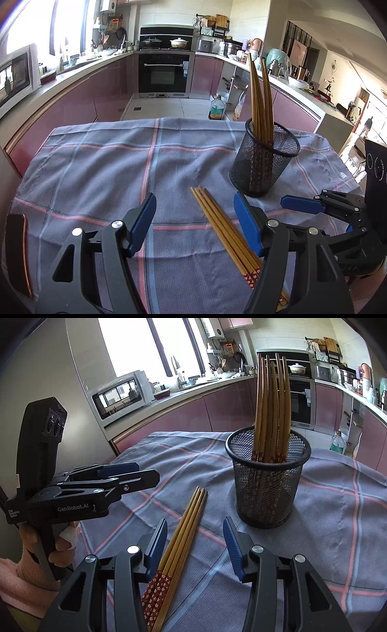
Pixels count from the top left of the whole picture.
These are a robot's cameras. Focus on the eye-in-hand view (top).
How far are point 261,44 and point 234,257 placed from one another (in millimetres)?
1941

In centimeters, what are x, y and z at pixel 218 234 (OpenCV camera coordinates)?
(2.9, 9.9, 16.7)

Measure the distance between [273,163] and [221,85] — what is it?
6.725 feet

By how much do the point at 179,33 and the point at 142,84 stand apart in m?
1.084

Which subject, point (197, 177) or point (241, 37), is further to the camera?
point (241, 37)

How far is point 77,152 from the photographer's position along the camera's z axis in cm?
22.2

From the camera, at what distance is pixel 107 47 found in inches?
57.38

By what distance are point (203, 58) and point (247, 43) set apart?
2.371 ft

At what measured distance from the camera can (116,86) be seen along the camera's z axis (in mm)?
1253

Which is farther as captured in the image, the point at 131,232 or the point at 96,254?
the point at 96,254

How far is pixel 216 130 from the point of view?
0.336m

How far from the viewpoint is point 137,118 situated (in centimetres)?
171.4

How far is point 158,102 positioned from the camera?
208.5cm

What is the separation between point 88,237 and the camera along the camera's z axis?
0.199 feet

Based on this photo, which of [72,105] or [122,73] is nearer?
[72,105]

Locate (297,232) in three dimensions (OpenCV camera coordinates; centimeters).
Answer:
(6.4, 4.7, 6.7)

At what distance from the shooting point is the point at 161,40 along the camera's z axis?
1820mm
